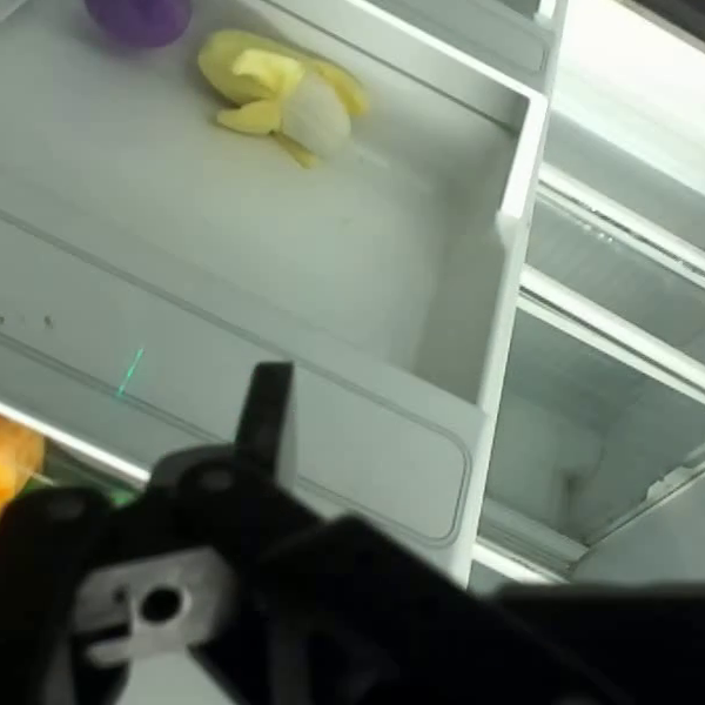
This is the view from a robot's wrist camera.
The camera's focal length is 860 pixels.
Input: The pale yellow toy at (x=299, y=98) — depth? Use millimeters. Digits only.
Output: 618
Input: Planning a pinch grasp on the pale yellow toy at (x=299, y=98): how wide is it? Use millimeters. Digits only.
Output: 68
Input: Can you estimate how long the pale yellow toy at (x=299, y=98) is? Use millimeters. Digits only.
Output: 123
